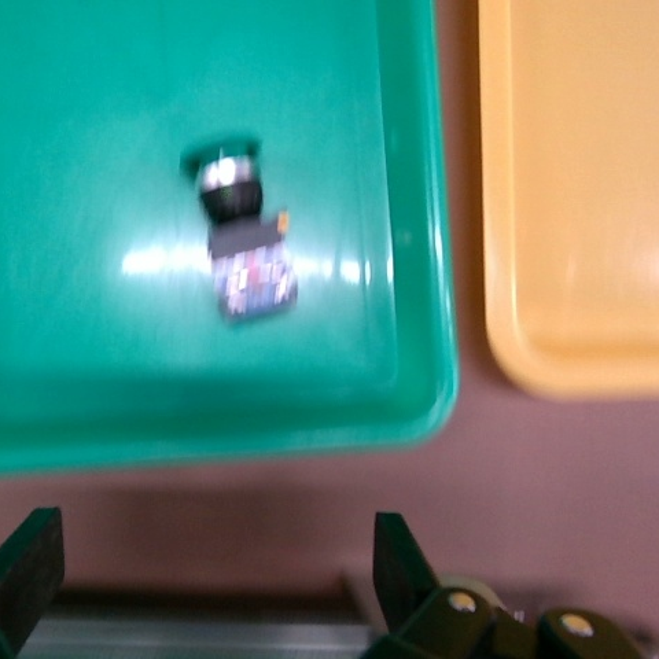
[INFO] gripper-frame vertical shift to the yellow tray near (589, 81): 0.173 m up
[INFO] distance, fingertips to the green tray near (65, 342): 0.138 m
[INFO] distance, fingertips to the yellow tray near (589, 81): 0.277 m
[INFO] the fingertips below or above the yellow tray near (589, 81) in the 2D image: below
